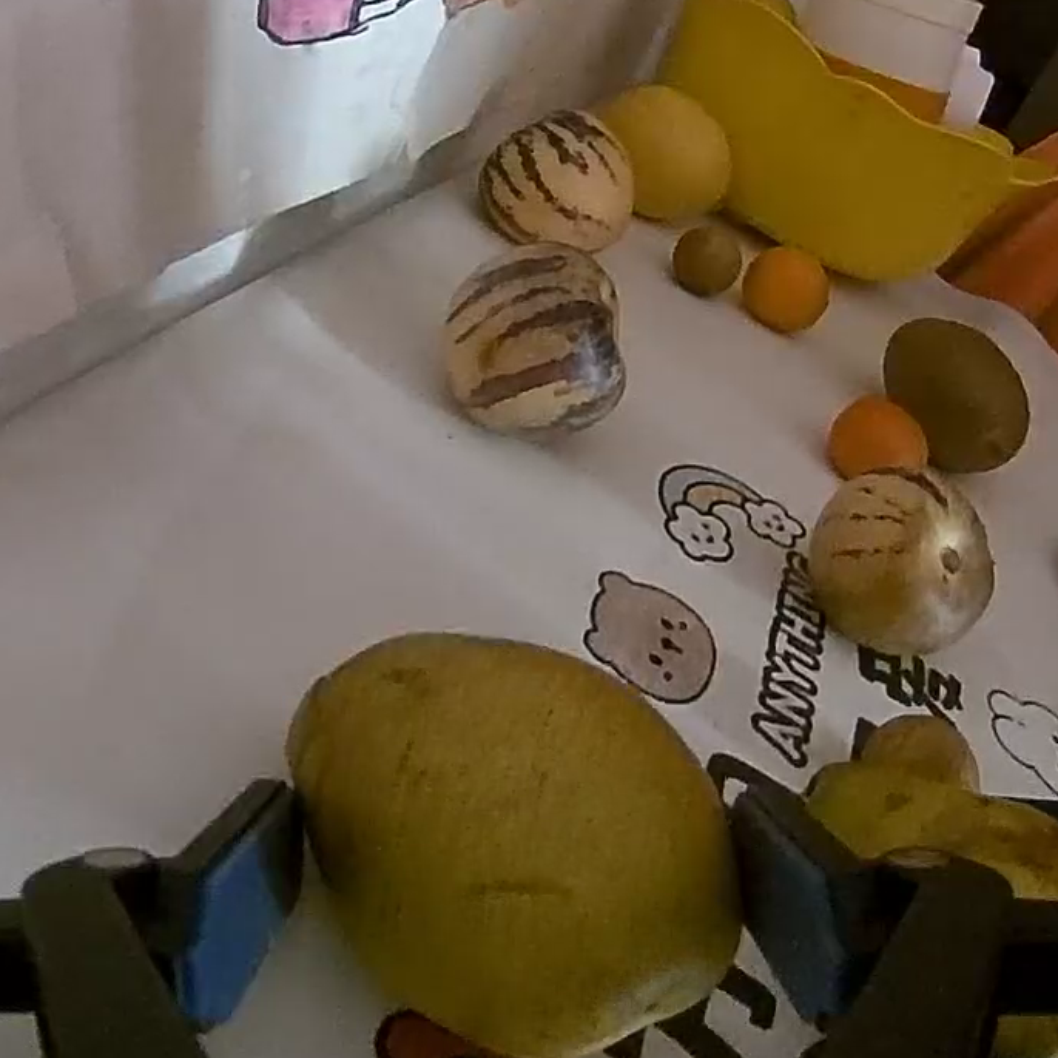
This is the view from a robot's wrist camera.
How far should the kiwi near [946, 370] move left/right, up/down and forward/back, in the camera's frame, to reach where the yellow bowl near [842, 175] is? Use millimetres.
13 millimetres left, 97 millimetres up, 77 millimetres forward.
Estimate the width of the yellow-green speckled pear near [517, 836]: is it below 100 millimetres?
Yes.
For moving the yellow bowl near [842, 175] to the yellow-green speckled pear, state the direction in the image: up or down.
Down.
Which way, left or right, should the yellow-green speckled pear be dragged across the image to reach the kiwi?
Right.
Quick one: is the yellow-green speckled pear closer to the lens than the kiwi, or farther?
Closer.
